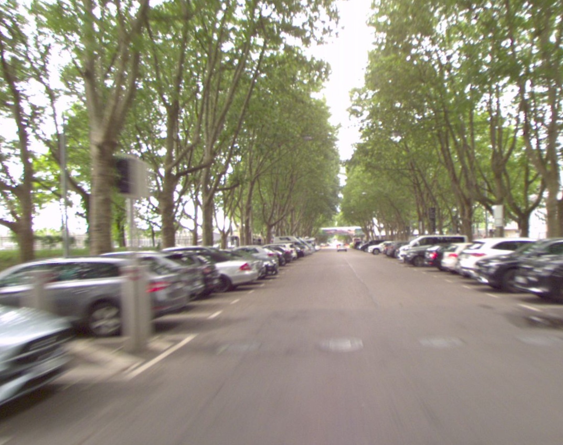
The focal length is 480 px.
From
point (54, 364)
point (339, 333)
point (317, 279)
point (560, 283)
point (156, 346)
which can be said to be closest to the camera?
point (54, 364)

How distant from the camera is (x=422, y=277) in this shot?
52.9 ft

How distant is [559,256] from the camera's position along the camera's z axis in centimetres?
1016

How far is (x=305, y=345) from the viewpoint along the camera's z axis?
7784mm

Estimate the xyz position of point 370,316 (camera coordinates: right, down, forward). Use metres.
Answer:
(1.70, 1.73, 8.62)

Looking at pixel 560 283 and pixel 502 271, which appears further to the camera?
pixel 502 271

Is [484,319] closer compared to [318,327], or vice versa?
[484,319]

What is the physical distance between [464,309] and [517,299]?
6.24ft

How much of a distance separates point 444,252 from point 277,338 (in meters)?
15.3

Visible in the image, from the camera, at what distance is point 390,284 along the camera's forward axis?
13703 mm

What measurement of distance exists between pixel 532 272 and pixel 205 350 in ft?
25.6

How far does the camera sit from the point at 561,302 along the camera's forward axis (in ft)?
31.3

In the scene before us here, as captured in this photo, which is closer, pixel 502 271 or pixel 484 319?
pixel 484 319

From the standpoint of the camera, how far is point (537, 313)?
855cm

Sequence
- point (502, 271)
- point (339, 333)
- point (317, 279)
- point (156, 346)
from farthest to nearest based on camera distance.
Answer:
1. point (317, 279)
2. point (502, 271)
3. point (339, 333)
4. point (156, 346)

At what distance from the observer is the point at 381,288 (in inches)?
501

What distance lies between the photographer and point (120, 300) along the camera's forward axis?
344 inches

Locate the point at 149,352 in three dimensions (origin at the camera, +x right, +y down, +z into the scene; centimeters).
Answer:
(-197, 202, 758)

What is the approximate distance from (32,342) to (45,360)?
223mm

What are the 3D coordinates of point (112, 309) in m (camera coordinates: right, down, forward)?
(-2.91, 1.55, 8.78)

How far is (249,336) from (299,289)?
7.98 m

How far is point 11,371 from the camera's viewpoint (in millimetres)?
4720

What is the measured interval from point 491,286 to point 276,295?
6488 millimetres
